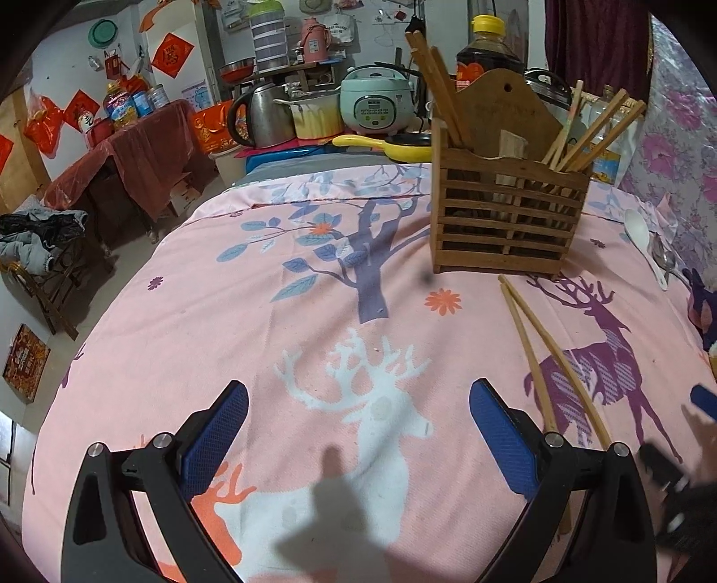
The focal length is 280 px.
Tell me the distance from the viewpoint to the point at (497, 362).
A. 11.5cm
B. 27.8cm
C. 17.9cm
C

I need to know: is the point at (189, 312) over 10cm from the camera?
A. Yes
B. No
A

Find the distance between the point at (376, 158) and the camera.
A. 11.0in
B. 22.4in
B

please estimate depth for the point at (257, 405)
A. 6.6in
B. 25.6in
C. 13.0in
A

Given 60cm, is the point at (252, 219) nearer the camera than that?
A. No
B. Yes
B

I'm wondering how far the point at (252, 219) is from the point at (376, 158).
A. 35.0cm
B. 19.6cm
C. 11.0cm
A

